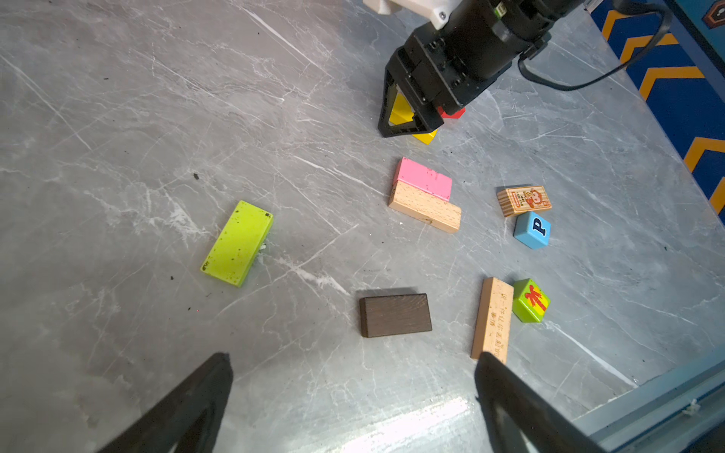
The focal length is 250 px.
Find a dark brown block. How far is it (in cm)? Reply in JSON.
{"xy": [395, 314], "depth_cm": 21.6}
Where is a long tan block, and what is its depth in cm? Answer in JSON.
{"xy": [492, 319], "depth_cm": 23.8}
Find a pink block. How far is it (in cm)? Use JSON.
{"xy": [424, 178], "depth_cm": 27.2}
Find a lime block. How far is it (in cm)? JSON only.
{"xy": [237, 242], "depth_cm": 20.2}
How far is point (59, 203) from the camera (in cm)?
19.3
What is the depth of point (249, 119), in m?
0.26
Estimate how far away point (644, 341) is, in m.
0.29
